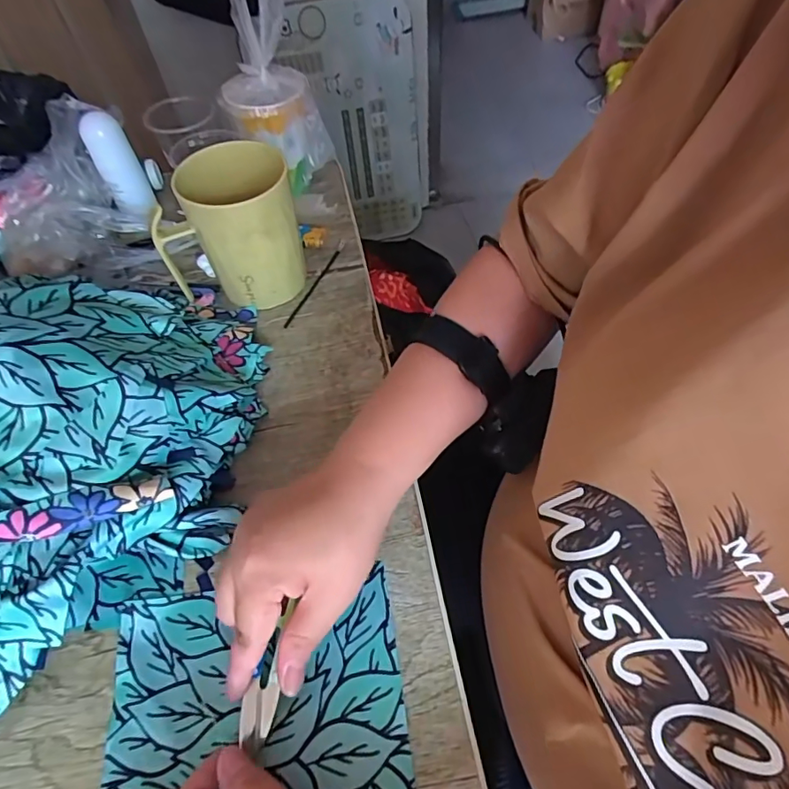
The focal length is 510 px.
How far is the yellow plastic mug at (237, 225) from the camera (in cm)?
41.1
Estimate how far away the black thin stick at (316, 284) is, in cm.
45.4
